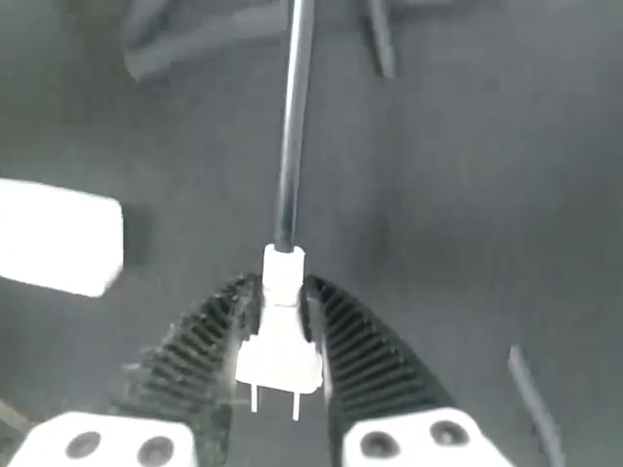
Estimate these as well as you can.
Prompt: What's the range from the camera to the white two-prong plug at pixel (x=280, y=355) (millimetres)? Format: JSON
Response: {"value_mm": 125}

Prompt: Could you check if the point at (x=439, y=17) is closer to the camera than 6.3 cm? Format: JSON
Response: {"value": false}

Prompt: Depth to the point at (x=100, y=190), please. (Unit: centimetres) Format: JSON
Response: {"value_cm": 16.7}

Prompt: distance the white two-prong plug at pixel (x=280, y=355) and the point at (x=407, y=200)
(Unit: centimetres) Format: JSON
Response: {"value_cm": 7.5}

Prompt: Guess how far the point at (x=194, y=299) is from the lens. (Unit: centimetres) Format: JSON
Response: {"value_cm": 19.3}

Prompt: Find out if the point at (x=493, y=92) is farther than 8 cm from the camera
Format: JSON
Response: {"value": true}

